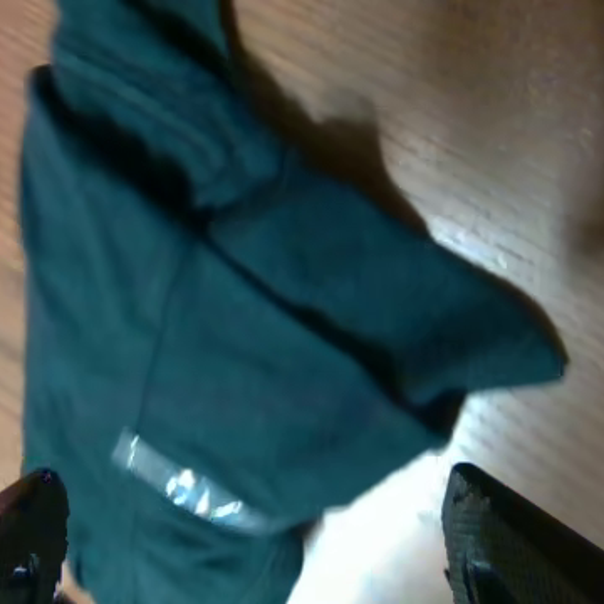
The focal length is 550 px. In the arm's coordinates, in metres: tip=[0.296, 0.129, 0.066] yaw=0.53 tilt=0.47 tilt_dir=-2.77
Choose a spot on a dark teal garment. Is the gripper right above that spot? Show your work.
Dark teal garment: at (239, 319)
Where the gripper would land: (329, 371)
Offset right in the picture ≈ -0.023 m
Offset up in the picture ≈ 0.010 m
Picture right, in the arm's axes = (cos(yaw), sin(yaw)) = (cos(0.53), sin(0.53)) = (0.863, 0.506)
Picture up, in the arm's axes = (-sin(yaw), cos(yaw)) = (-0.506, 0.863)
Move = offset right × picture right + offset up × picture up = -0.023 × (0.863, 0.506) + 0.010 × (-0.506, 0.863) = (-0.025, -0.003) m
Target = tip + move = (0.296, 0.129) + (-0.025, -0.003) = (0.271, 0.126) m
Distance to move = √((-0.025)² + (-0.003)²) = 0.025 m
Lined up (within 0.02 m)? 0.025 ≥ 0.02, so no
